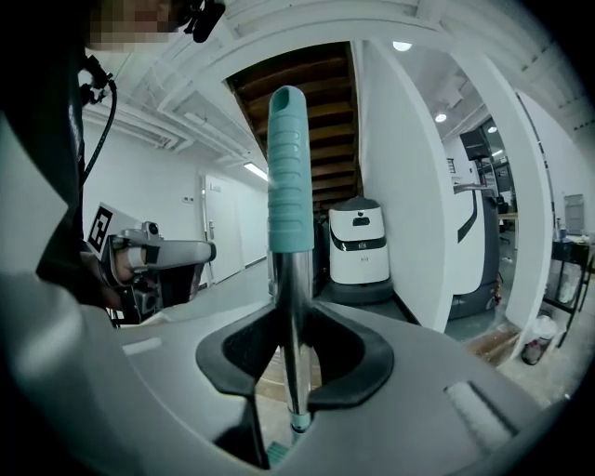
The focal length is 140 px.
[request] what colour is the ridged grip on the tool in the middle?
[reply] teal green
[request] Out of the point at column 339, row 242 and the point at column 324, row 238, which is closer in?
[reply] The point at column 339, row 242.
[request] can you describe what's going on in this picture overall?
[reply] a gripper is around the metal shaft of a tool with a ridged handle, seen through a fisheye lens. behind it is a white-walled indoor space with a rounded white and black machine near the underside of some wooden steps. part of a person and some equipment show on the left.
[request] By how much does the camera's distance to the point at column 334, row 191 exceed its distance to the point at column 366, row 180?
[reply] Approx. 0.43 meters.
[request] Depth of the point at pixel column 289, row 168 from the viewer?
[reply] Approx. 0.07 meters.
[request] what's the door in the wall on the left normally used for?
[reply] going in and out of a room
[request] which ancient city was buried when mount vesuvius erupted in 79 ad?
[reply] pompeii (herculaneum was too)
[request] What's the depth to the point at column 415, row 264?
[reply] Approx. 0.83 meters.
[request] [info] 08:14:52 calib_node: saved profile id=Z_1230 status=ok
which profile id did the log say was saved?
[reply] the saved profile id was Z_1230.
